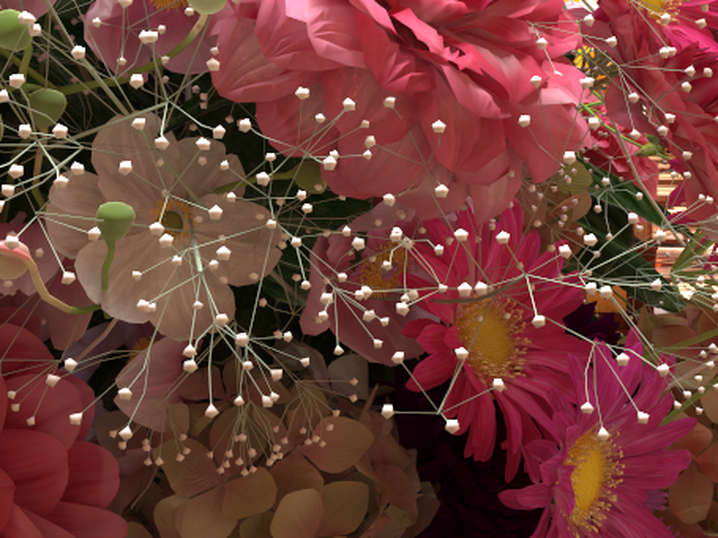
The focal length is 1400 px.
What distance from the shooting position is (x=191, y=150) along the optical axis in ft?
1.27

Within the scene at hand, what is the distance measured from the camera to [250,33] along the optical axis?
1.12 feet

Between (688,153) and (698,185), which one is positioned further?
(698,185)

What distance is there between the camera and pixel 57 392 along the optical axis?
40 centimetres

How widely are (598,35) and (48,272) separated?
18cm

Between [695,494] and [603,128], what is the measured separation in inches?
12.9

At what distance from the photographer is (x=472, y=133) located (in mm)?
338

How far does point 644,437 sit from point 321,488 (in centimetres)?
10

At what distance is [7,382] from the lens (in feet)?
1.29

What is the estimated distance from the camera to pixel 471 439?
0.42m

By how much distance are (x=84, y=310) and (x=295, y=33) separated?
0.29 feet

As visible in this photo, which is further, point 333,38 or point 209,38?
point 209,38

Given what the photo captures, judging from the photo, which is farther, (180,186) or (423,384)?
(423,384)

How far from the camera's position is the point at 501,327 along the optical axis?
1.46ft

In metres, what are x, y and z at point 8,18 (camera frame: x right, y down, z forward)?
(-0.08, -0.06, 0.32)

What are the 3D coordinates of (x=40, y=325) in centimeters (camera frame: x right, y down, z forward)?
(-9, 2, 43)

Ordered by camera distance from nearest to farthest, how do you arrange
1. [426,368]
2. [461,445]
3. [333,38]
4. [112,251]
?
[333,38]
[112,251]
[426,368]
[461,445]

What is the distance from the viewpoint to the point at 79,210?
14.4 inches

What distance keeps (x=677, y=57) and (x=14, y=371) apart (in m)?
0.22

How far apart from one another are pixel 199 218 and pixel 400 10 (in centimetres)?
7

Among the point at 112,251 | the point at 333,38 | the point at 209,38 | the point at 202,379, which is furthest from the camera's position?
the point at 202,379

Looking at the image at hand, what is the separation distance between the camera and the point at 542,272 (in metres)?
0.46

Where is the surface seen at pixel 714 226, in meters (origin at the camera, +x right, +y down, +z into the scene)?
(0.12, -0.01, 0.45)
